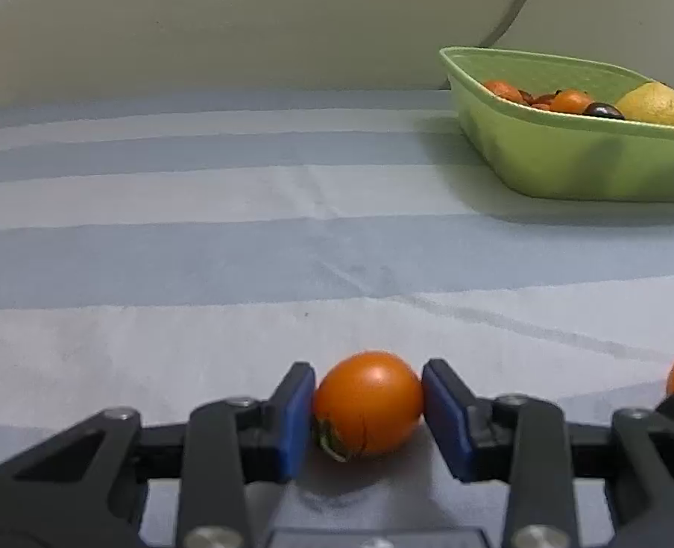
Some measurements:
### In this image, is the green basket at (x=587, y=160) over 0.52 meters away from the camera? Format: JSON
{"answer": false}

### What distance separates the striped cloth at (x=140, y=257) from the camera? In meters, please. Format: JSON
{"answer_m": 0.241}

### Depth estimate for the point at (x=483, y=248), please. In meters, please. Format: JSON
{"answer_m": 0.256}

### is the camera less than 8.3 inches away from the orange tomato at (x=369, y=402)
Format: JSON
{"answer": true}

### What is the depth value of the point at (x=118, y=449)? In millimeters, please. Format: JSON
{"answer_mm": 87}

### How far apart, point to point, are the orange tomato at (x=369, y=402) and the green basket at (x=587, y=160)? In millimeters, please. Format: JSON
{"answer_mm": 208}

